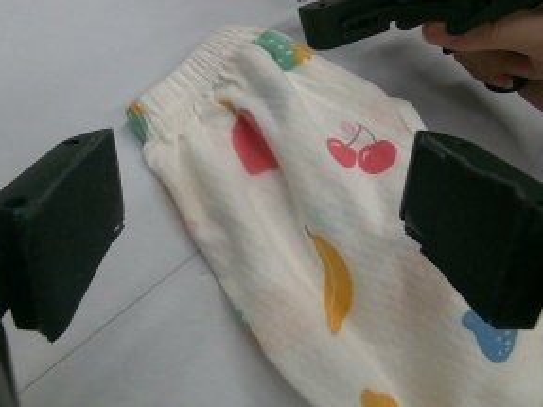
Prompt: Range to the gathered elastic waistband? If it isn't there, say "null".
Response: 0.21 m

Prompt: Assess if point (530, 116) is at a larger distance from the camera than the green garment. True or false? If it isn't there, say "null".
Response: null

